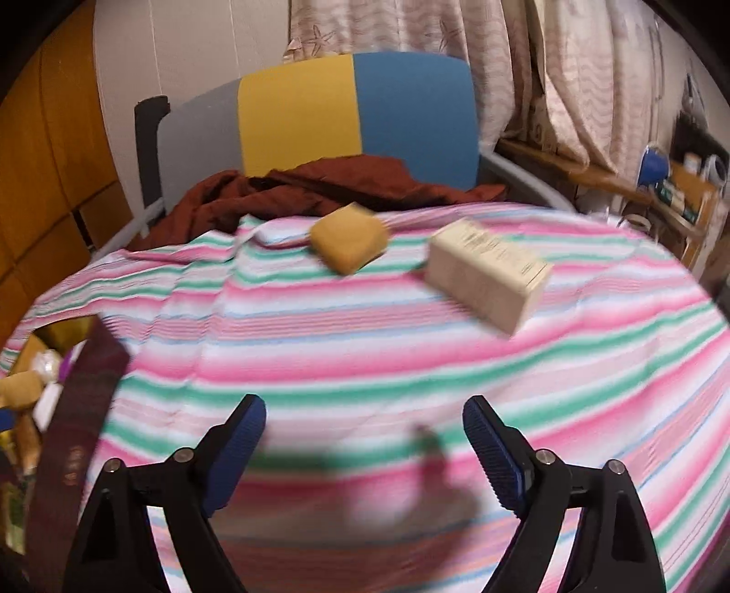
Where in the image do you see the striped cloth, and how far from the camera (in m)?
[365,356], 0.197 m

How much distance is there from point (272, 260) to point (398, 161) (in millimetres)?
308

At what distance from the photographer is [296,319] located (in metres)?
0.228

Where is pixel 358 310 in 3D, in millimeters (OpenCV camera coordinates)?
(-4, -7, 232)

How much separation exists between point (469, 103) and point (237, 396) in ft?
3.126

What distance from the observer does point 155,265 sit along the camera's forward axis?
0.329 meters

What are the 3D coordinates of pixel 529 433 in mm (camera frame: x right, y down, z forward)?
(102, 70, 140)

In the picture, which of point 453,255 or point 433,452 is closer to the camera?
point 433,452

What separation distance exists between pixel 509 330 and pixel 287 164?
31.77 inches

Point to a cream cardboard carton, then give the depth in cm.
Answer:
[488, 278], 18.9 cm

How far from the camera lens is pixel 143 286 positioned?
0.292 m

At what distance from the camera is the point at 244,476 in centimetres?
13.3

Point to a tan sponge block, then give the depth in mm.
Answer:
[349,244], 250 mm

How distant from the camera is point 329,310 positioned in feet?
0.767

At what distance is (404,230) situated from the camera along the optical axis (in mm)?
313

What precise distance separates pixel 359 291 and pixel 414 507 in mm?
179

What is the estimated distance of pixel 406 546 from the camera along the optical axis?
4.06 inches

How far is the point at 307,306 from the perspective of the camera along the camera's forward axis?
0.238 metres

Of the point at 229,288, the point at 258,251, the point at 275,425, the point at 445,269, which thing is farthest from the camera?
the point at 258,251

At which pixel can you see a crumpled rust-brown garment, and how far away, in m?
(310, 187), 0.431 m

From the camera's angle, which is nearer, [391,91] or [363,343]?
[363,343]
